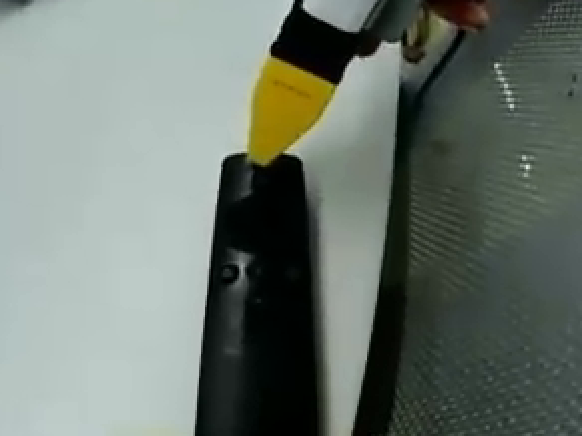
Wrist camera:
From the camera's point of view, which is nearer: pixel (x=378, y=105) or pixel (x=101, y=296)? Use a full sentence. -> Between pixel (x=378, y=105) and pixel (x=101, y=296), the one that comes first in depth is pixel (x=101, y=296).
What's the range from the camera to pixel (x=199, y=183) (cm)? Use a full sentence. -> Seen from the camera, pixel (x=199, y=183) lies at a depth of 19.9 centimeters.
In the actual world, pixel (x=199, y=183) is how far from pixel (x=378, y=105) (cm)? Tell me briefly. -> Straight-line distance, pixel (x=199, y=183) to pixel (x=378, y=105): 12.1 centimeters.
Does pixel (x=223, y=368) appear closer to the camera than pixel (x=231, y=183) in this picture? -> yep
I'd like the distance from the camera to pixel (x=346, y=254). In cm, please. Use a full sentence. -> From the lens, pixel (x=346, y=254) is about 17.5 centimeters away.
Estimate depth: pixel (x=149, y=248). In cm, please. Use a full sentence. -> The depth of pixel (x=149, y=248) is 17.3 centimeters.
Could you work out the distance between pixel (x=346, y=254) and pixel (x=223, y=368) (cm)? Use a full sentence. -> The vector from pixel (x=346, y=254) to pixel (x=223, y=368) has a length of 7.7 centimeters.
